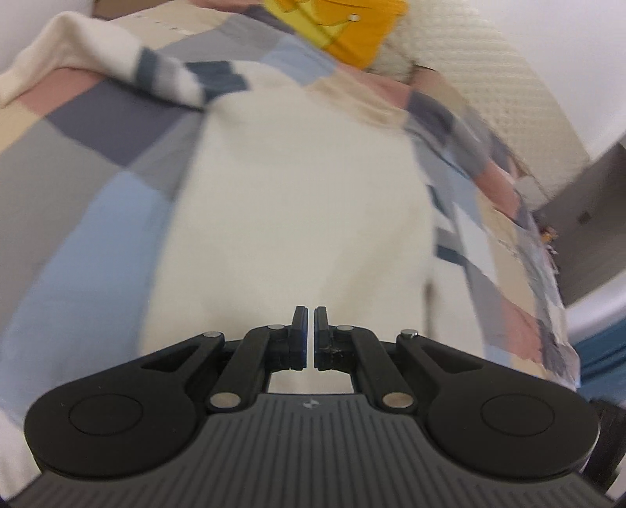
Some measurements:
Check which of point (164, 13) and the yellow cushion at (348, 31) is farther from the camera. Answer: The yellow cushion at (348, 31).
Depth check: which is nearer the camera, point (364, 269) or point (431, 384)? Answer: Point (431, 384).
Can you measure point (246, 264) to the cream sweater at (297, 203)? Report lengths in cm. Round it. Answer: Around 12 cm.
